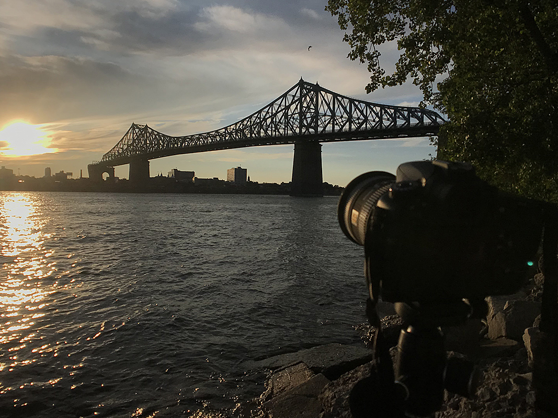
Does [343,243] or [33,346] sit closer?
[33,346]

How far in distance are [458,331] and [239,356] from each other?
2.89 m

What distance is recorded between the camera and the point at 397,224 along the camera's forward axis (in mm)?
1399

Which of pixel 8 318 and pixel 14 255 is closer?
pixel 8 318

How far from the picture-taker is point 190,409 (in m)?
4.42

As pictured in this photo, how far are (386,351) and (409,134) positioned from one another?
6029 centimetres

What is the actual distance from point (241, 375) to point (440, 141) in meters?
7.61

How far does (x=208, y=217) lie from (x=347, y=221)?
35.2 m

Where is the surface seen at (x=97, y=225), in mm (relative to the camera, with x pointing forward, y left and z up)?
(29621, 12213, -1111)

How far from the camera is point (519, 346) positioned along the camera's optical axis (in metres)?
3.76

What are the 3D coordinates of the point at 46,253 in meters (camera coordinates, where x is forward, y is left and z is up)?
(16.92, 8.93, -1.72)

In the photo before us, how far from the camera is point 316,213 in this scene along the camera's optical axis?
43.0 m

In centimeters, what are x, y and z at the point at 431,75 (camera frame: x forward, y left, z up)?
(810, -280, 246)

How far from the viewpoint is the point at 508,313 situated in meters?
4.13

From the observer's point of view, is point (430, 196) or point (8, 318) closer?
point (430, 196)

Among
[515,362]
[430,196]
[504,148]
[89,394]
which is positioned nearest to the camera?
[430,196]

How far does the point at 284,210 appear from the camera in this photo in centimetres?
4778

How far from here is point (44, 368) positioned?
553 centimetres

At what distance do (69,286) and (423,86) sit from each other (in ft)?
30.0

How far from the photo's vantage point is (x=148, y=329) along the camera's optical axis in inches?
281

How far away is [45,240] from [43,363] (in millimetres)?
17712

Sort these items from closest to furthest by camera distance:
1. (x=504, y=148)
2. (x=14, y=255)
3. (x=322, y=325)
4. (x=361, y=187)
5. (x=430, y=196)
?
(x=430, y=196) < (x=361, y=187) < (x=504, y=148) < (x=322, y=325) < (x=14, y=255)

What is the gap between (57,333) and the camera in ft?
22.8
